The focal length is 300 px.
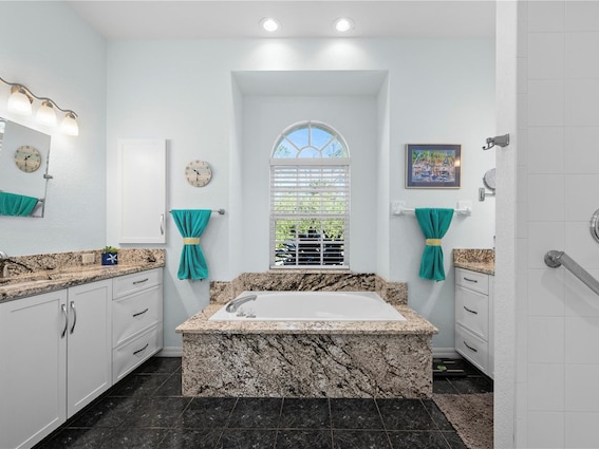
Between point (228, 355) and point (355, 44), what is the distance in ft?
9.27

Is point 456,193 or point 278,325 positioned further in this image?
point 456,193

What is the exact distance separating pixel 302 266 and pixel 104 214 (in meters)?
2.01

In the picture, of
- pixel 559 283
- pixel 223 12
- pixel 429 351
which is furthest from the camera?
pixel 223 12

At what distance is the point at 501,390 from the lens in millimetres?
1228

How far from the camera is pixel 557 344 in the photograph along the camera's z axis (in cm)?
111

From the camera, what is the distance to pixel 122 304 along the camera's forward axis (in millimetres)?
2279

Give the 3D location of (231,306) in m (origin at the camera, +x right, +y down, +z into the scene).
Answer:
(-0.56, 0.69, 2.52)

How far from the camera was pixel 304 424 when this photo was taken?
179cm

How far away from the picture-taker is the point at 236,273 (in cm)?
299

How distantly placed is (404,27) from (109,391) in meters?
3.75

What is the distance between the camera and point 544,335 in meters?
1.11

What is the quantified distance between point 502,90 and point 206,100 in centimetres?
245

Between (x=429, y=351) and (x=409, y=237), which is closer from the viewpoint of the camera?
(x=429, y=351)

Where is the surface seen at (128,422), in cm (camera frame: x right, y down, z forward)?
(-104, 121, 186)

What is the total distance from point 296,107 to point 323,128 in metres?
0.37

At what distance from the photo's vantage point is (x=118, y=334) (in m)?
2.24

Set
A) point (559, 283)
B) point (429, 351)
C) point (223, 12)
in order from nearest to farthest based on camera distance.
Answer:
point (559, 283) → point (429, 351) → point (223, 12)

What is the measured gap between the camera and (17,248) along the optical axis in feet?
6.86

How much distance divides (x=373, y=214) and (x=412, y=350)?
1.52 metres

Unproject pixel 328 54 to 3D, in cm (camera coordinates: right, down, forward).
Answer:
(27, -157, 274)

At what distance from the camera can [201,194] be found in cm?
285

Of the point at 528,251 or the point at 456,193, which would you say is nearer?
the point at 528,251
